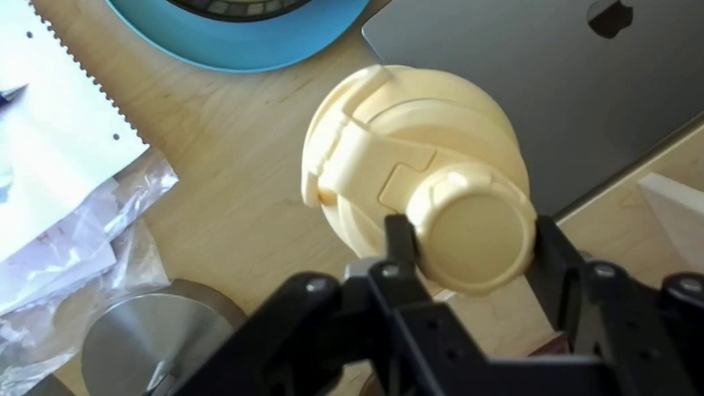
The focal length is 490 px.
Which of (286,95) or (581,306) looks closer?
(581,306)

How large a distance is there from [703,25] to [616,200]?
0.549ft

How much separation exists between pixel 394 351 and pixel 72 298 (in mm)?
476

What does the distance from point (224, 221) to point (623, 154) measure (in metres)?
0.384

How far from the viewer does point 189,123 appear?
1.512ft

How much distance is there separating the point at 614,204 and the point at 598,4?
0.598ft

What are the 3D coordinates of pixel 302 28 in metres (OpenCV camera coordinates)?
(-0.042, -0.146, 0.427)

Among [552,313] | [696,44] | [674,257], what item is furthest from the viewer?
[674,257]

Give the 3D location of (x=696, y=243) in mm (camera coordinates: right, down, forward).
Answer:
(296, 39, 410)

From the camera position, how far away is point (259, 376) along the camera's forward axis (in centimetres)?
9.0

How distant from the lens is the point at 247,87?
451 mm

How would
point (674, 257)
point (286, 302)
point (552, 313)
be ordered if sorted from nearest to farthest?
point (286, 302), point (552, 313), point (674, 257)

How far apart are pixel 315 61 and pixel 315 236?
16.7 cm

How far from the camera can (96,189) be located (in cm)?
44.4

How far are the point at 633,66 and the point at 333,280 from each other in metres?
0.418

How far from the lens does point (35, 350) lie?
504 mm

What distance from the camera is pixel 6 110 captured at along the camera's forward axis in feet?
1.443

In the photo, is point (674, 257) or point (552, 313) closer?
point (552, 313)

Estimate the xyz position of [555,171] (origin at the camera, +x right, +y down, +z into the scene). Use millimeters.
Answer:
(191, -25, 454)

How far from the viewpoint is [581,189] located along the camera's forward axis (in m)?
0.458

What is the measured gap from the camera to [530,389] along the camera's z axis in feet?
0.285

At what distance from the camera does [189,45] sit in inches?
17.05

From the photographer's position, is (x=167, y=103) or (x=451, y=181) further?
(x=167, y=103)
